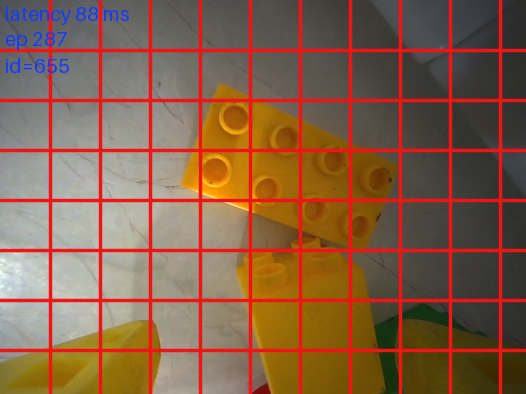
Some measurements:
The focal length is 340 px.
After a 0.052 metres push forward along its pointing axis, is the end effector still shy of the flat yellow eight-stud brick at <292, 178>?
No
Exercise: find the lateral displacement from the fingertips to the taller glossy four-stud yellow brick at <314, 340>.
0.010 metres to the right
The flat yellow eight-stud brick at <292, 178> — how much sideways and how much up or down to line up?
0.005 metres to the right and 0.036 metres up
